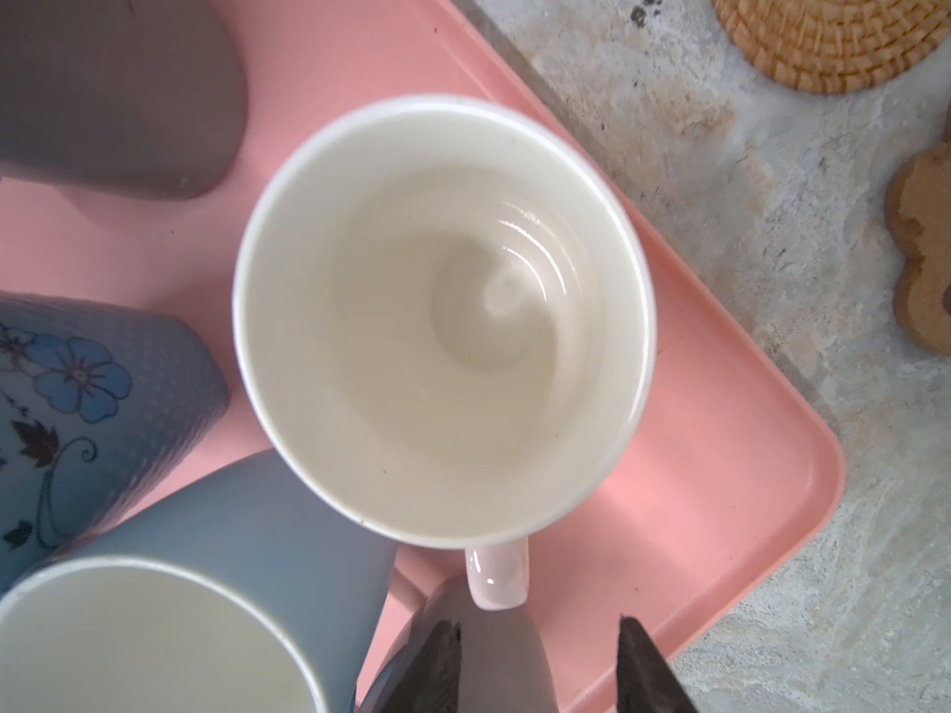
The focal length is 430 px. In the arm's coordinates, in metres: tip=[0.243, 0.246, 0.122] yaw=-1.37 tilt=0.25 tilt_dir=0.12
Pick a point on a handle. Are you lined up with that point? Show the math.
Handle: pixel (497, 576)
Spot straight below the gripper: (533, 576)
Error right in the image ≈ -0.009 m
Error up in the image ≈ 0.001 m
Image right, in the arm's axes = (cos(yaw), sin(yaw)) = (cos(-1.37), sin(-1.37)) = (0.199, -0.980)
Image up, in the arm's axes = (-sin(yaw), cos(yaw)) = (0.980, 0.199)
Move = error right · image right + error up · image up = -0.009 · (0.199, -0.980) + 0.001 · (0.980, 0.199) = (-0.001, 0.009) m
Goal = tip + move = (0.243, 0.246) + (-0.001, 0.009) = (0.242, 0.255) m
Length of the move = √((-0.001)² + 0.009²) = 0.009 m
Lined up (within 0.02 m)? 0.009 < 0.02, so yes
